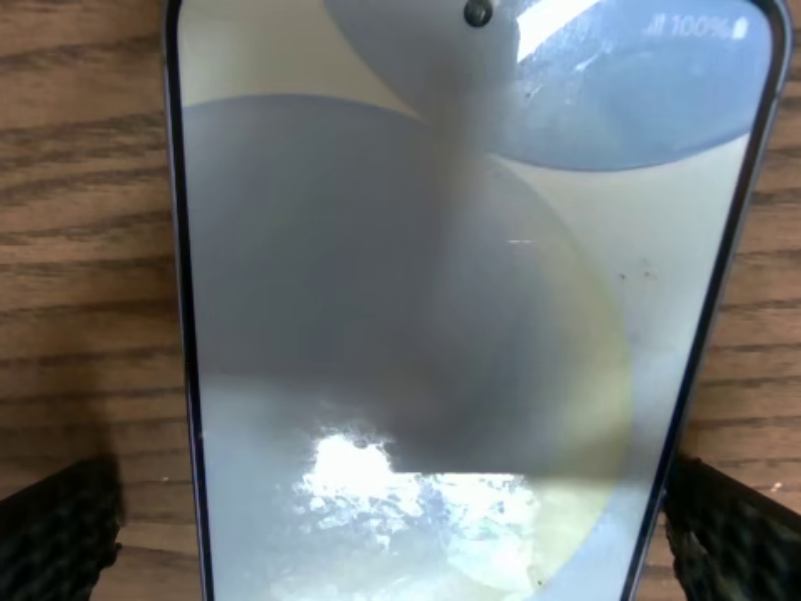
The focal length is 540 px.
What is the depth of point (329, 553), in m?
0.091
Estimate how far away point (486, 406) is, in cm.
8.1
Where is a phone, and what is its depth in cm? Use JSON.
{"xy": [464, 166], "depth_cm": 6.9}
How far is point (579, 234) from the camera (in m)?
0.072
